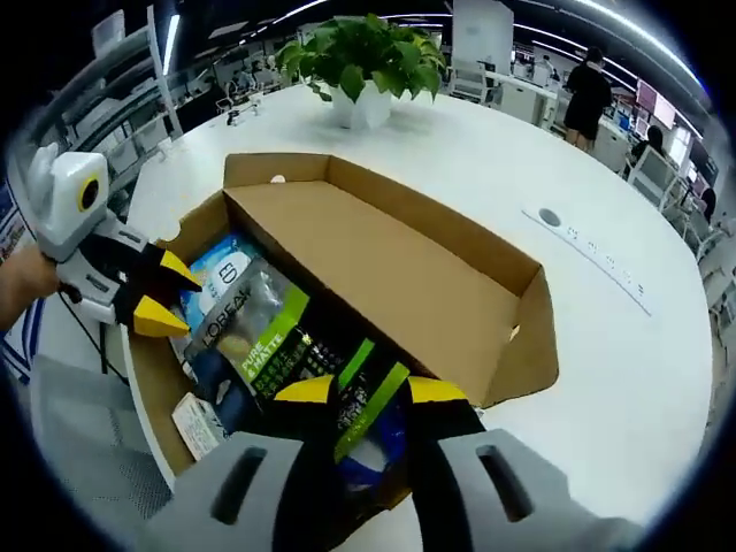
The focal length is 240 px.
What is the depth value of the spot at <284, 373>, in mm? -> 135
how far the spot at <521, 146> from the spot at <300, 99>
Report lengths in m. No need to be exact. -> 0.92
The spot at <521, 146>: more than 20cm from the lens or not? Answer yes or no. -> Yes.
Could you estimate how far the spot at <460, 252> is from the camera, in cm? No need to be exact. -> 23
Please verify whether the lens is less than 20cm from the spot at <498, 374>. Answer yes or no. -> Yes.
